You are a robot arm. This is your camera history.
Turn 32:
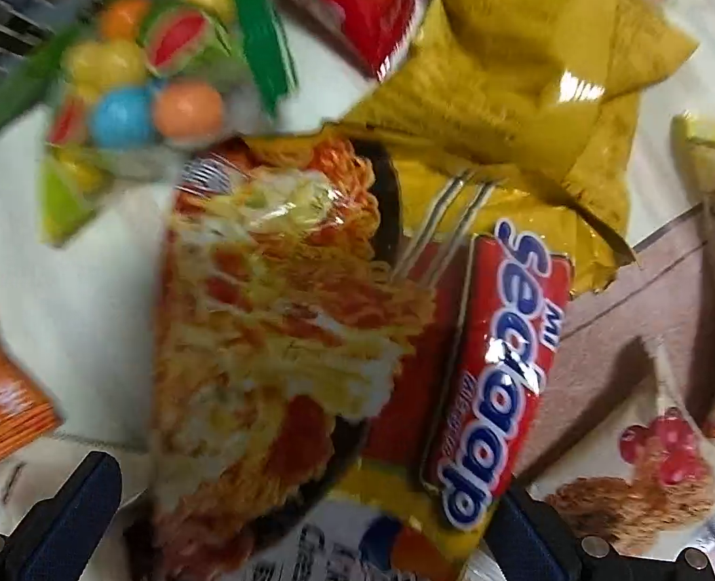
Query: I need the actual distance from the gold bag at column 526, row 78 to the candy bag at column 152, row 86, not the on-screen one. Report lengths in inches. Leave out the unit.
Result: 4.2
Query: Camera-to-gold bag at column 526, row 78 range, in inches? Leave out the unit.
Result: 4.1
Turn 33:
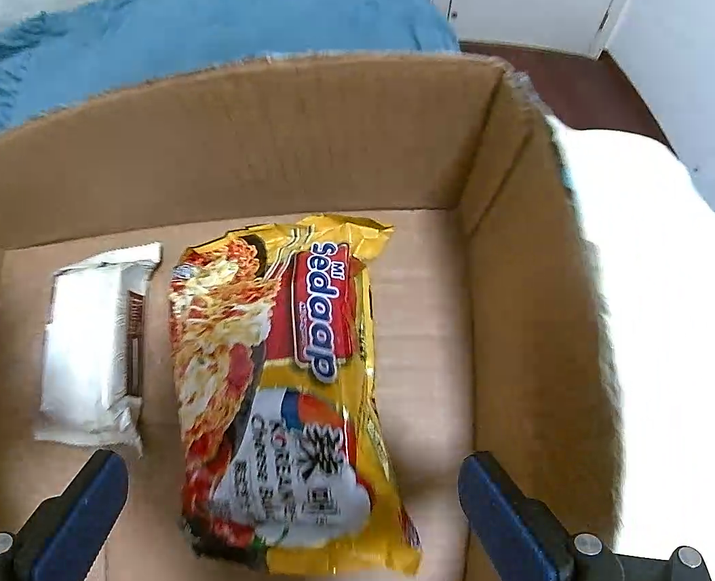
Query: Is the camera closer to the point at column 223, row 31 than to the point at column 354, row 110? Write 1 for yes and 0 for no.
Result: 0
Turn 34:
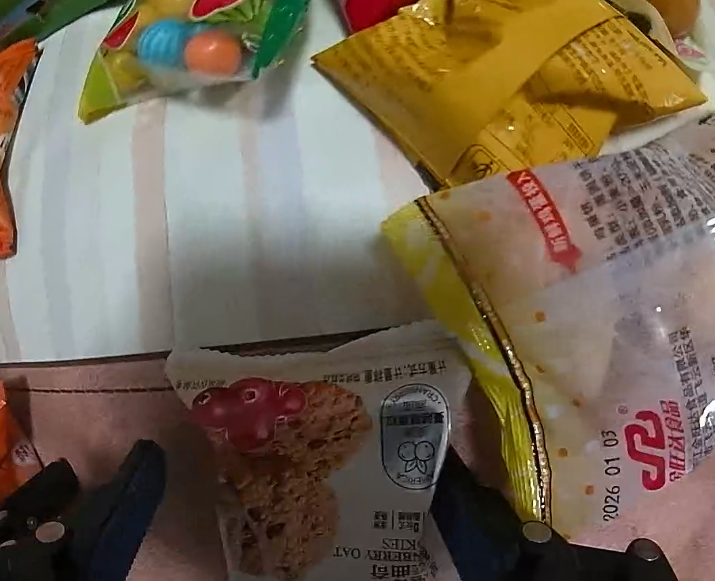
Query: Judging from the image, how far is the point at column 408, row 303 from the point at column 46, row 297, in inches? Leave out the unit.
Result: 5.4
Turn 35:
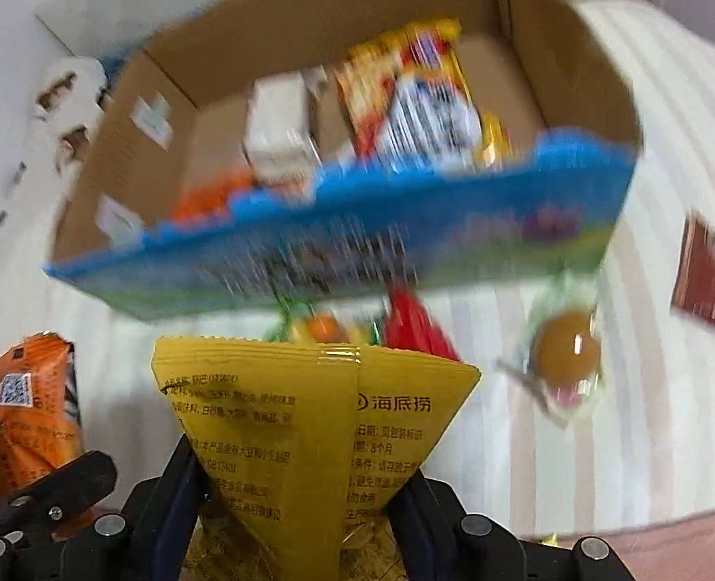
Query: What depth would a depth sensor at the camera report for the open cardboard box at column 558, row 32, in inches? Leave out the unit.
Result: 7.7
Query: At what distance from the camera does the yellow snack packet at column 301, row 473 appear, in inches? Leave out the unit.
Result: 3.3
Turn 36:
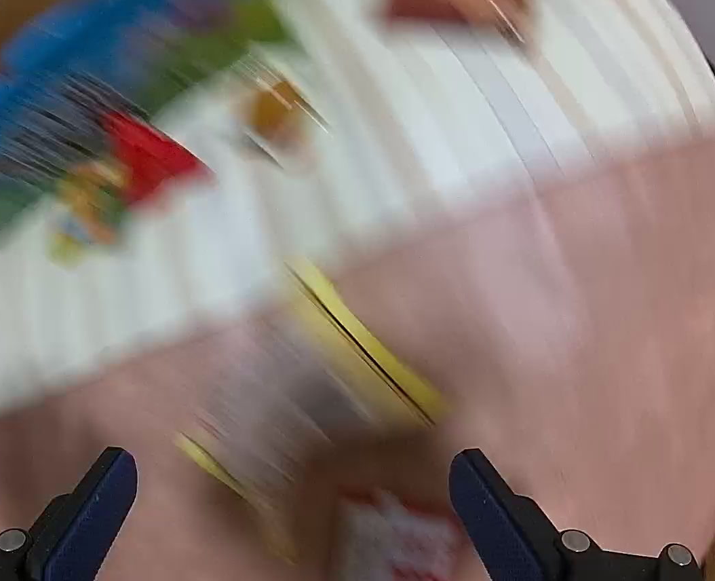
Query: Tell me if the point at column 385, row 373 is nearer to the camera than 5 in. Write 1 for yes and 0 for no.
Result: 0
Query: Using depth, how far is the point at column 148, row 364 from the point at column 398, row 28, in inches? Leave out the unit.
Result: 10.2
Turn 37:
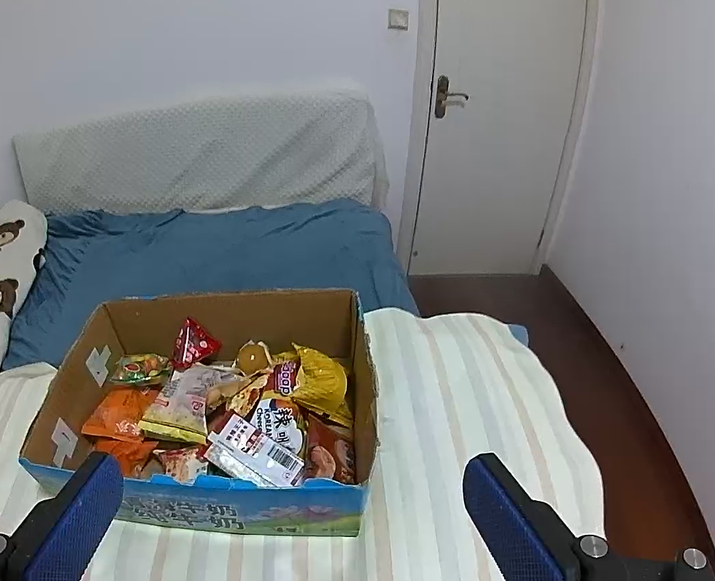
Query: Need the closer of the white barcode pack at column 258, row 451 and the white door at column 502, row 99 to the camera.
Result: white barcode pack
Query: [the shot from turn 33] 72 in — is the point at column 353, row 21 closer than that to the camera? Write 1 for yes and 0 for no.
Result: 1
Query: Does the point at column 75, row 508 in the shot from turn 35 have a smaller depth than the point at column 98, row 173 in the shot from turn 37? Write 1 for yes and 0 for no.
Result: 1
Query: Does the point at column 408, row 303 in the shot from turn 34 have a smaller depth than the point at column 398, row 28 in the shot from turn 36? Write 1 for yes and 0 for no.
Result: 1
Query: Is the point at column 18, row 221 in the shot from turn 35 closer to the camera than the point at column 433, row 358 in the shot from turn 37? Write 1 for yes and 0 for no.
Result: 0
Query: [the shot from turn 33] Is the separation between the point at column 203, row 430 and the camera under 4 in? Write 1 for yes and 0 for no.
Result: 0
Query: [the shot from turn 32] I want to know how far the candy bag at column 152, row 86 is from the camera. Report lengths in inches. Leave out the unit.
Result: 3.9
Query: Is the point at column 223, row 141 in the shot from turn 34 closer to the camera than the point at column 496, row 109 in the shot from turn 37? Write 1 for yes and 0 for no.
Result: 1
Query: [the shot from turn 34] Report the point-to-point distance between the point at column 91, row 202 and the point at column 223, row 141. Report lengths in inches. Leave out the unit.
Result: 2.2
